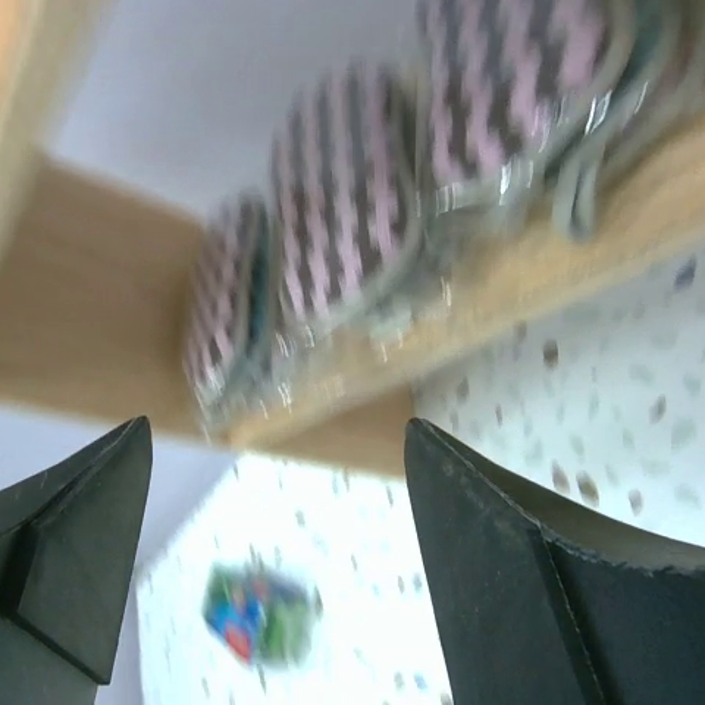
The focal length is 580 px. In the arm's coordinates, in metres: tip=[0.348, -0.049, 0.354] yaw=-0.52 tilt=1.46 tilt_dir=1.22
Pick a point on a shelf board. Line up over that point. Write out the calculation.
Shelf board: pixel (679, 199)
Spot straight below the gripper: right of the image
Error right in the image ≈ 0.069 m, ignoring height (the point only appears left of the landing spot because of the viewpoint)
Error up in the image ≈ 0.096 m
Image right, in the arm's axes = (cos(yaw), sin(yaw)) = (cos(-0.52), sin(-0.52)) = (0.868, -0.497)
Image up, in the arm's axes = (-sin(yaw), cos(yaw)) = (0.497, 0.868)
Move = error right × image right + error up × image up = 0.069 × (0.868, -0.497) + 0.096 × (0.497, 0.868) = (0.108, 0.049) m
Target = tip + move = (0.348, -0.049) + (0.108, 0.049) = (0.456, 0.000) m
Length of the move = √(0.108² + 0.049²) = 0.119 m
Lined up before moving (within 0.02 m)? 0.119 ≥ 0.02, so no
